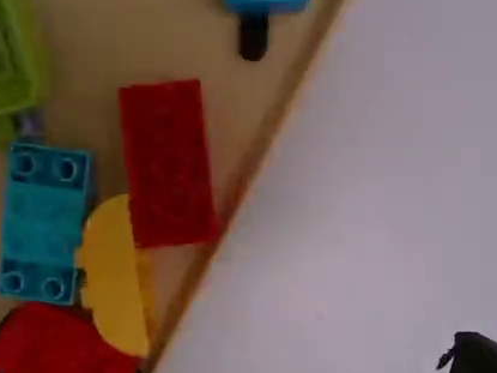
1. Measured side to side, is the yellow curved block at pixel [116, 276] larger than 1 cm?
Yes
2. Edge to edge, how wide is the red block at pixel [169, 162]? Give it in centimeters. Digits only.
3.3
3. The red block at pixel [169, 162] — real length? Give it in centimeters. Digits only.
6.4
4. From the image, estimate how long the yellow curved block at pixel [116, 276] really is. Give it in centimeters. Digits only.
6.0
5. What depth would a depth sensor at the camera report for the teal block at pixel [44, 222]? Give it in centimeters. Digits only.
18.8
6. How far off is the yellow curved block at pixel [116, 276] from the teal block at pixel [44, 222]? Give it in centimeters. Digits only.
3.7
